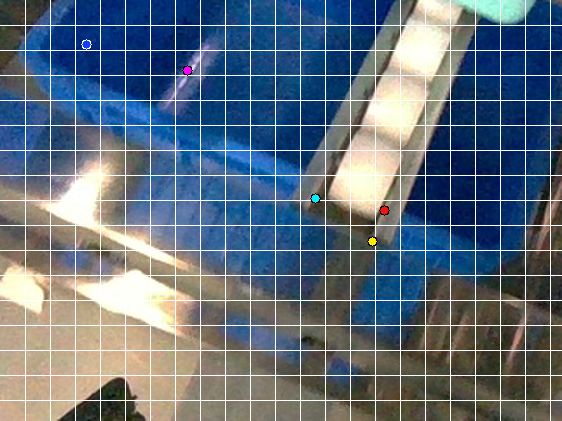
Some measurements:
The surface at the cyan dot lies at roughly 27.7 centimeters from the camera.
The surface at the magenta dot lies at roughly 83.6 centimeters from the camera.
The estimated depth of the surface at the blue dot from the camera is 65.3 centimeters.
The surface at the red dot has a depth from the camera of 27.3 centimeters.
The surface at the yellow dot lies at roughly 24.6 centimeters from the camera.
